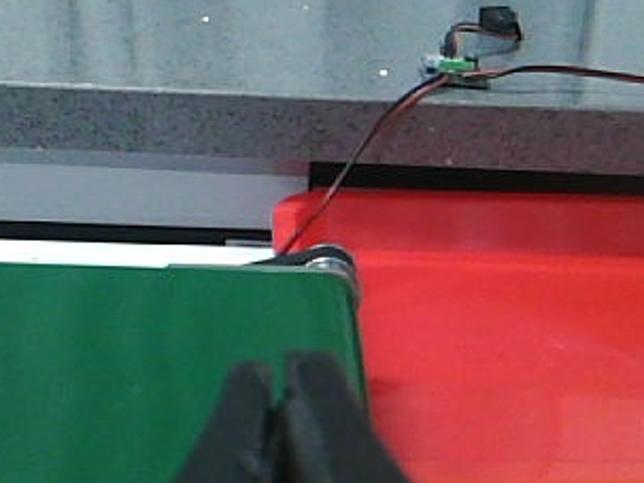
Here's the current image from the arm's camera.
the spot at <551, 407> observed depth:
47.9 centimeters
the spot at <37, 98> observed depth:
55.7 centimeters
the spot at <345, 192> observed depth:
59.7 centimeters
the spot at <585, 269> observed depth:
60.2 centimeters
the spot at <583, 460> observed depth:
44.5 centimeters
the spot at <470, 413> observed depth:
47.0 centimeters
